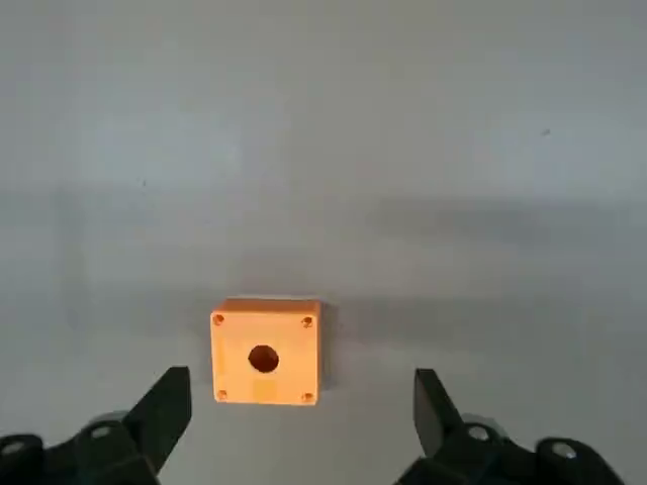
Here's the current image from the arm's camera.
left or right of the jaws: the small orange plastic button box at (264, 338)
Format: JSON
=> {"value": "left"}
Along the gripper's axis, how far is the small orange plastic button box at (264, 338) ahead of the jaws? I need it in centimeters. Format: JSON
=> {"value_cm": 11.6}
